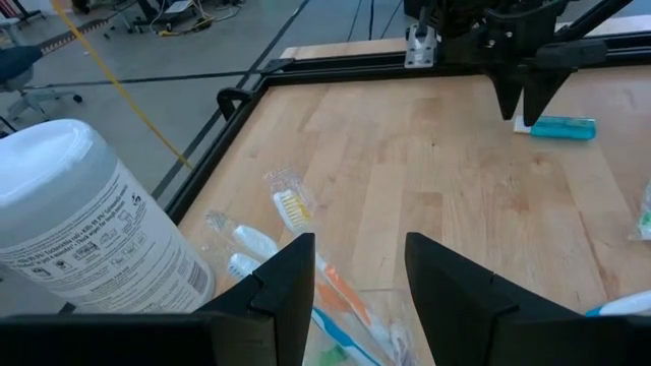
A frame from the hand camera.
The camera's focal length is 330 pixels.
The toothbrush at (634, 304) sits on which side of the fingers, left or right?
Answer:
Right.
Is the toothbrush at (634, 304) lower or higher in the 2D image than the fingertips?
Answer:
Lower.
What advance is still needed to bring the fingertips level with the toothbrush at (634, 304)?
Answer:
Around 5.0 inches.
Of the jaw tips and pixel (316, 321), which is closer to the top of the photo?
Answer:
The jaw tips.
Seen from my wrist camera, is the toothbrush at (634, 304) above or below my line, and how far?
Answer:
Down by 5.1 inches.
